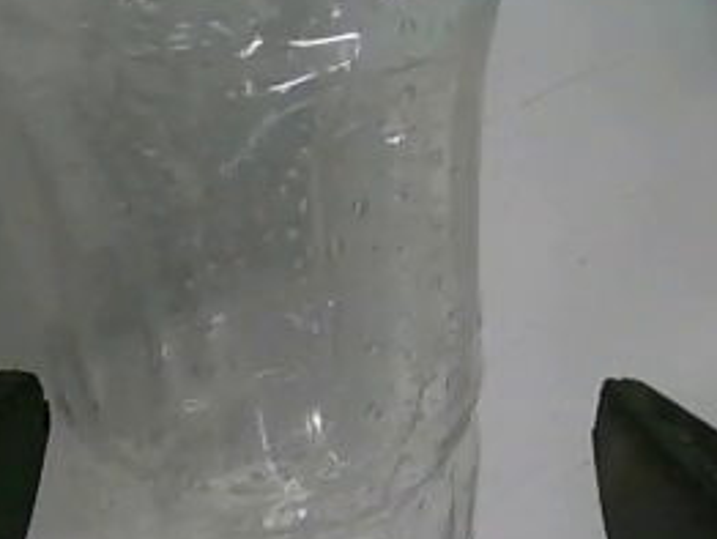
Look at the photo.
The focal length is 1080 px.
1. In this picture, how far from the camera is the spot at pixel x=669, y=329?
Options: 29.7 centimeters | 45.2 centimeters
29.7 centimeters
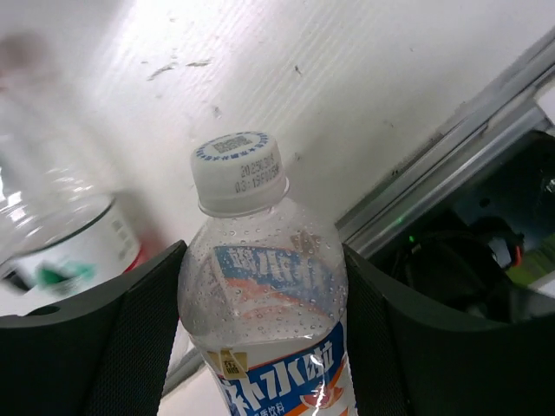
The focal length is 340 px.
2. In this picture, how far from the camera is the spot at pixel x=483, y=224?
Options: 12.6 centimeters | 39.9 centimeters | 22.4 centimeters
22.4 centimeters
